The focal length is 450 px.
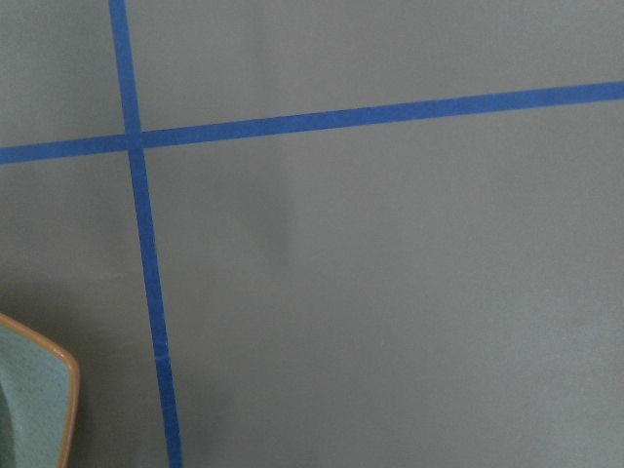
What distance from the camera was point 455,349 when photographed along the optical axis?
27.7cm

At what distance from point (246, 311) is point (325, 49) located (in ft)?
0.541

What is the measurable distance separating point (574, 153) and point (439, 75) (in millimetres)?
90

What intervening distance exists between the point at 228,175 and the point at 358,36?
0.111 metres

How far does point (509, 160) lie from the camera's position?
26.3cm

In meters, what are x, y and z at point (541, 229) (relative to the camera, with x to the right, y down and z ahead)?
(0.135, -0.004, 0.266)

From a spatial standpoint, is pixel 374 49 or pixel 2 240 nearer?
pixel 374 49

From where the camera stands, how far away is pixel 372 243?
27.4 centimetres

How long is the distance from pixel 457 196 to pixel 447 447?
0.516 ft

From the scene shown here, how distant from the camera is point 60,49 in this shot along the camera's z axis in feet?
0.899

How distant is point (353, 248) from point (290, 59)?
0.117 m

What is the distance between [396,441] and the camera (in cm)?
28.6

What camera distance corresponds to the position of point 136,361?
0.293 m

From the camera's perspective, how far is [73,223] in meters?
0.285

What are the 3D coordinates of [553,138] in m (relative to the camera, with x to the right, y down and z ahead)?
(0.139, -0.056, 0.260)

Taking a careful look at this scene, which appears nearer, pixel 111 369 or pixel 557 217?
pixel 557 217

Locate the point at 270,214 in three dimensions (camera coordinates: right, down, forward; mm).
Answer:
(-25, -13, 276)

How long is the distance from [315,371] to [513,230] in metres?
0.148

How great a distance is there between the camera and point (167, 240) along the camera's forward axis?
0.283 m

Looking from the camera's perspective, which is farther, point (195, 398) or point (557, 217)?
point (195, 398)

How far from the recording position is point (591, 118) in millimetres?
257
